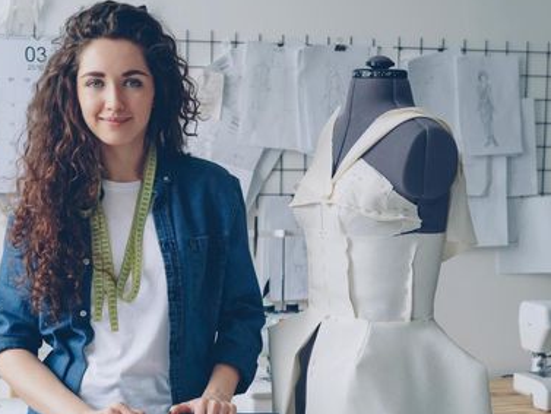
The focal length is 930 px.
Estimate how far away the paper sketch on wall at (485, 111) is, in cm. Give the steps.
Endpoints: (483, 54), (488, 156)
Actual size ≈ 29.6 cm
Size in the image = sqrt((488 - 483)^2 + (156 - 54)^2) = 102 px
Depth = focal length * actual size / size in the image = 930 * 29.6 / 102 = 269.9 cm
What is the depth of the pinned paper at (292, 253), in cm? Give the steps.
Endpoints: (280, 195), (279, 303)
Actual size ≈ 30.2 cm
Size in the image = sqrt((280 - 279)^2 + (303 - 195)^2) = 108 px
Depth = focal length * actual size / size in the image = 930 * 30.2 / 108 = 260.1 cm
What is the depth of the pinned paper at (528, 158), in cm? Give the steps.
Endpoints: (524, 97), (524, 196)
Actual size ≈ 29.3 cm
Size in the image = 196 - 97 = 99 px
Depth = focal length * actual size / size in the image = 930 * 29.3 / 99 = 275.2 cm
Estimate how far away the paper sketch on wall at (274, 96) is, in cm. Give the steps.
Endpoints: (267, 43), (272, 148)
Actual size ≈ 29.2 cm
Size in the image = sqrt((272 - 267)^2 + (148 - 43)^2) = 105 px
Depth = focal length * actual size / size in the image = 930 * 29.2 / 105 = 258.6 cm
